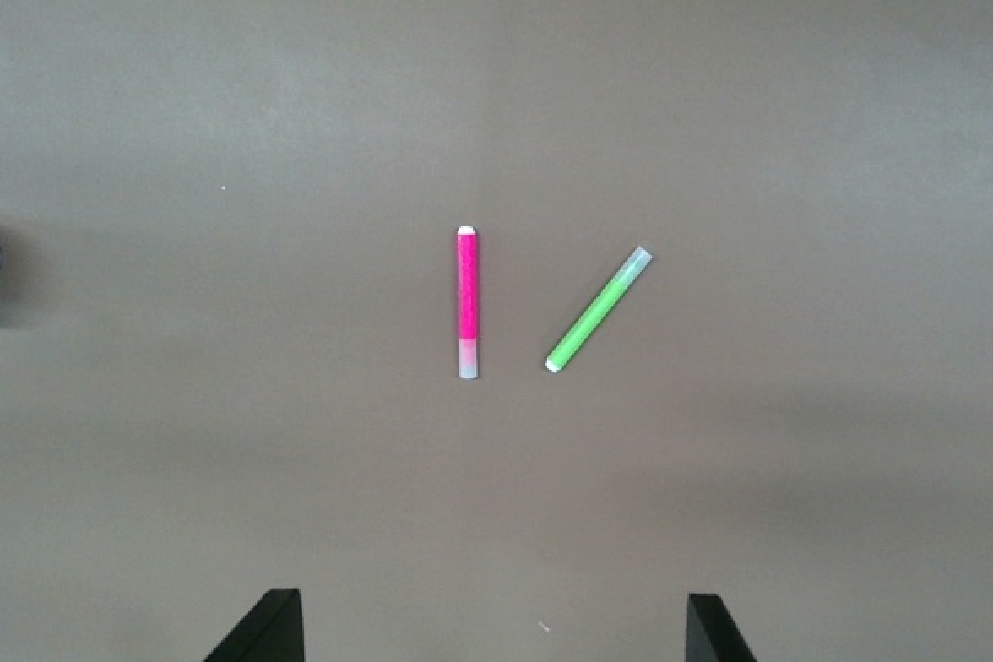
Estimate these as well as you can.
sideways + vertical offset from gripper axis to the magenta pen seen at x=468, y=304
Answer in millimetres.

51mm left and 71mm up.

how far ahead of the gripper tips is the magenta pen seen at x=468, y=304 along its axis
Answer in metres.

Approximately 0.418m.

